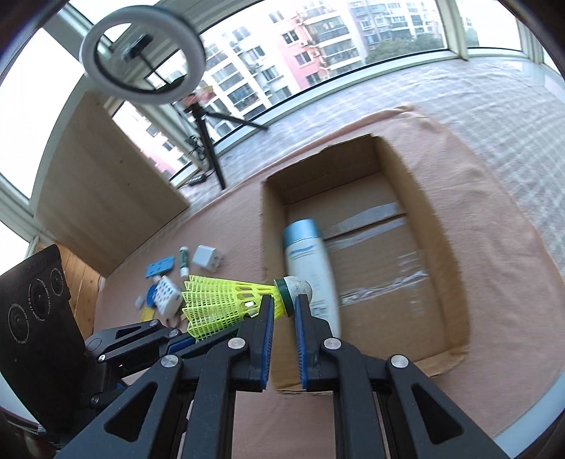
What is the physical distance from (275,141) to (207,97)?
17.9cm

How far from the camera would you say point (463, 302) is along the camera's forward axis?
0.118 m

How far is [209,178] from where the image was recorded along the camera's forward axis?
51.5 centimetres

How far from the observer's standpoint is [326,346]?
74mm

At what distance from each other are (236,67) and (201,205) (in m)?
0.566

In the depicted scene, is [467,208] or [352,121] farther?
[352,121]

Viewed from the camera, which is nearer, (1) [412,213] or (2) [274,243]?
(1) [412,213]

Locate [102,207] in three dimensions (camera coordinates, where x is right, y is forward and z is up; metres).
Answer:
(-0.499, 0.446, 0.104)

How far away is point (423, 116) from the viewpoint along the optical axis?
0.275 metres

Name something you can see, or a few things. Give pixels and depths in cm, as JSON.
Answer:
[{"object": "cardboard box", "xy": [425, 228], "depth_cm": 17.9}, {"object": "blue cap", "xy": [302, 231], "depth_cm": 25.3}, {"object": "yellow shuttlecock", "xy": [226, 300], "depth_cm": 12.2}]

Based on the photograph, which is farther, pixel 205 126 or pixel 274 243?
pixel 205 126

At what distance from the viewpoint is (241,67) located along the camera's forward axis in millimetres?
595

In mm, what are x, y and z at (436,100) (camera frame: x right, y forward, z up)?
(308, 286, 292)

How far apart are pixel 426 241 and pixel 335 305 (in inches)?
4.42

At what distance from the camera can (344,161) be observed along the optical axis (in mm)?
265

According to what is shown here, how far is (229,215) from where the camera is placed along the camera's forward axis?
39.2 cm

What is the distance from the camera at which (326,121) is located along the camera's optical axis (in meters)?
0.396

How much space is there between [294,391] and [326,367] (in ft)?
0.378
